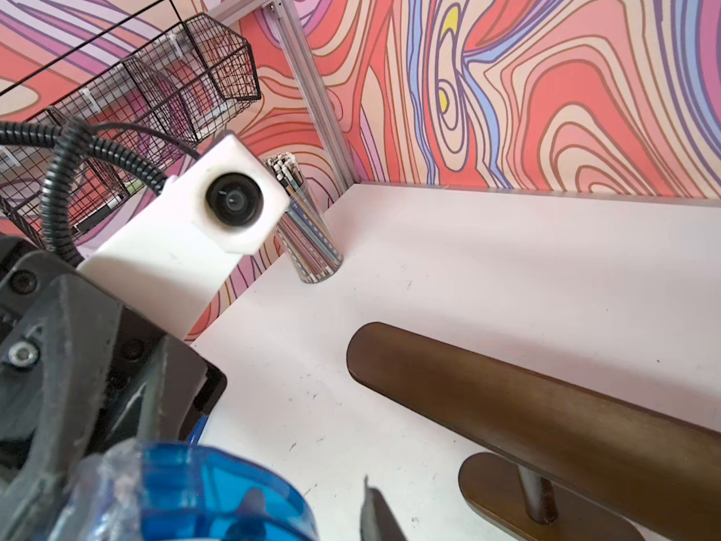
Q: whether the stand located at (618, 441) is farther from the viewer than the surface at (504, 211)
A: No
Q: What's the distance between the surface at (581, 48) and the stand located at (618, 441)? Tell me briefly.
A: Best guess: 470 mm.
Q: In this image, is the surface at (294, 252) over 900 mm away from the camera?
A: No
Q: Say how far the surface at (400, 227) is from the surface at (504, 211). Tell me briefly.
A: Somewhere around 163 mm.
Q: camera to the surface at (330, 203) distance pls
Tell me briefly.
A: I'd estimate 902 mm.
